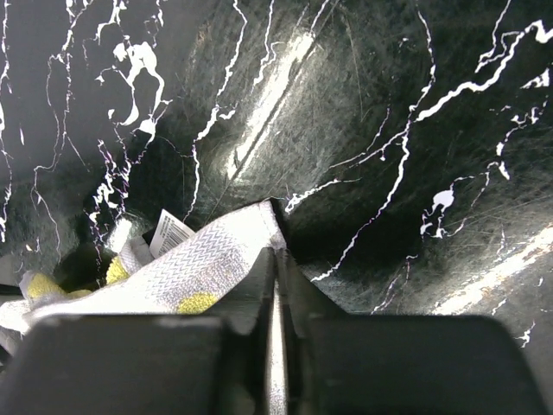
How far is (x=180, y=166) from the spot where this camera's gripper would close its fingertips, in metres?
0.062

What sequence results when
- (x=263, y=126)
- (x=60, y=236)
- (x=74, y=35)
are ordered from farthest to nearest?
(x=60, y=236) → (x=74, y=35) → (x=263, y=126)

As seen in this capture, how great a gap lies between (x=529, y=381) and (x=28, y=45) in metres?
0.234

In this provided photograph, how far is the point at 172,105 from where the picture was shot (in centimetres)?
14.9

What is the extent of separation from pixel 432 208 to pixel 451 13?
0.060 meters

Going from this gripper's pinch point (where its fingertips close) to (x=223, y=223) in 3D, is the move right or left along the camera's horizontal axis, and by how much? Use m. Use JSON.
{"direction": "left", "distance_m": 0.024}

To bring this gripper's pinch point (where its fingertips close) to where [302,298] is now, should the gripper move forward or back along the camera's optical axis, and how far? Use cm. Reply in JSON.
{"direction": "back", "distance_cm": 6.0}

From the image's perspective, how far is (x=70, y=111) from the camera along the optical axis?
179mm

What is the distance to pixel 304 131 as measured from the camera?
0.127m

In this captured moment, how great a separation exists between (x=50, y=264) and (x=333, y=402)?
0.284m

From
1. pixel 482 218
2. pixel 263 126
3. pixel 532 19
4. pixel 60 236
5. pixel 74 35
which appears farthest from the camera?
pixel 60 236

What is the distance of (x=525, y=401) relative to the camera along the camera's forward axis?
2.9 cm

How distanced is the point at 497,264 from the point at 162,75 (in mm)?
149

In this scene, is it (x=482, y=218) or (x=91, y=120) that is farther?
(x=91, y=120)

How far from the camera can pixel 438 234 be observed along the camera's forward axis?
0.119 m

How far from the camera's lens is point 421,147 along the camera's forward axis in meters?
0.111

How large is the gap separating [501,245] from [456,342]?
0.320 ft

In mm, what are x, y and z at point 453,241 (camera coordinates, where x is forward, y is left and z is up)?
(118, -61, -11)

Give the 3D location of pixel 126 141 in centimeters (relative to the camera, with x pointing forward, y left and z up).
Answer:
(16.9, 7.7, 3.5)

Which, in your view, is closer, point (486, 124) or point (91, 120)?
point (486, 124)

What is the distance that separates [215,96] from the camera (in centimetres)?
13.8

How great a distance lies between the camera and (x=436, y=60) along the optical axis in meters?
0.101

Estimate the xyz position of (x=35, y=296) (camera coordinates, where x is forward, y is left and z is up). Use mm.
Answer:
(216, 158, -55)

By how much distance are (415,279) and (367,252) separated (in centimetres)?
2.0

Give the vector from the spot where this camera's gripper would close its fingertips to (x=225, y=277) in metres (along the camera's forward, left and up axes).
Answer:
(0.012, 0.024, -0.012)

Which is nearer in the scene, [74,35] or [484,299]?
[484,299]

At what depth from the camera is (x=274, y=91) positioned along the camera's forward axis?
126mm
